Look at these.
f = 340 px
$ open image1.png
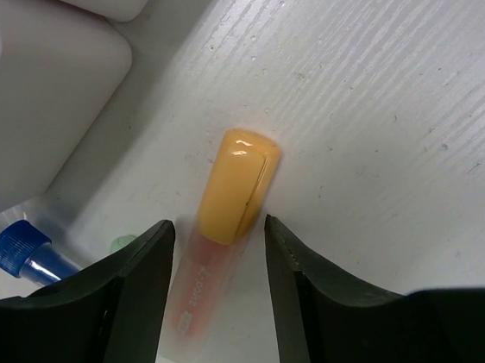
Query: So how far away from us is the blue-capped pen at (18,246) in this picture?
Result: Close to 14.7cm.
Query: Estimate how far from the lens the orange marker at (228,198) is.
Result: About 13.7cm from the camera.
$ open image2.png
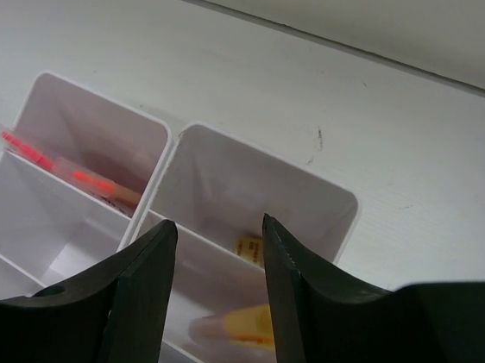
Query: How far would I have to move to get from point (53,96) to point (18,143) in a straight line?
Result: approx 3.5cm
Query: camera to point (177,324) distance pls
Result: 25.4cm, roughly.
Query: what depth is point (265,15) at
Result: Approximately 42.1cm.
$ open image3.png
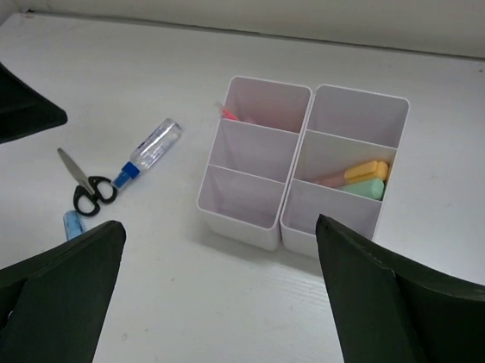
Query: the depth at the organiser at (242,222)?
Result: Estimated at 36.6cm.
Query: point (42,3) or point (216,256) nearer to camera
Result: That would be point (216,256).
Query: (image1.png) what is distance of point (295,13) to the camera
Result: Approximately 12.5cm.
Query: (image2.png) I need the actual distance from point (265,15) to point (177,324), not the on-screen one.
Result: Approximately 36.4cm.
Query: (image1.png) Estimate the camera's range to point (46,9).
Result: That's 8.8cm.
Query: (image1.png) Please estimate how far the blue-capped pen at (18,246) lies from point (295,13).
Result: Estimated: 15.2cm.
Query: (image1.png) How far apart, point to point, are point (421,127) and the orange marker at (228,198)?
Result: Straight line: 7.8cm.
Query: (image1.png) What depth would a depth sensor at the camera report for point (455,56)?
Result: That's 12.1cm.
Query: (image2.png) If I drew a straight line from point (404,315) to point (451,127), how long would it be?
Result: Around 36.3cm, point to point.
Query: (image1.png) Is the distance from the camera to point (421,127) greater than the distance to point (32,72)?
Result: yes
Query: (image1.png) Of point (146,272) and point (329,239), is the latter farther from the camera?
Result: yes
